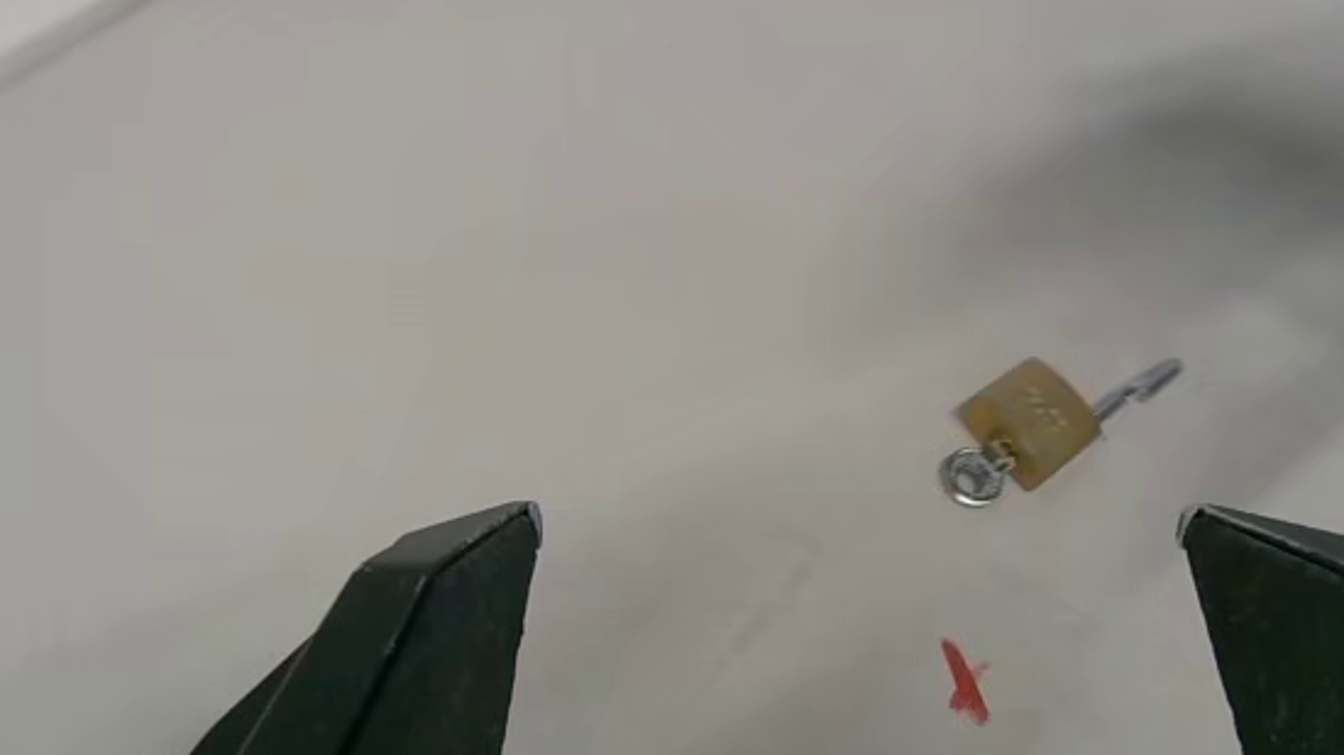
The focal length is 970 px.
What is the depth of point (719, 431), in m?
0.181
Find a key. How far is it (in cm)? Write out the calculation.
Position in the image: (1029, 423)
Opposite edges: (1017, 366), (1080, 450)
Size in the image = √((1080 - 1017)² + (450 - 366)²) = 105 px
Physical size ≈ 2.3 cm
Distance = focal length × physical size / size in the image = 970 × 2.3 / 105 = 21.2 cm
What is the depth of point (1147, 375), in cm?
22.6
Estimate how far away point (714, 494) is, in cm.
17.3
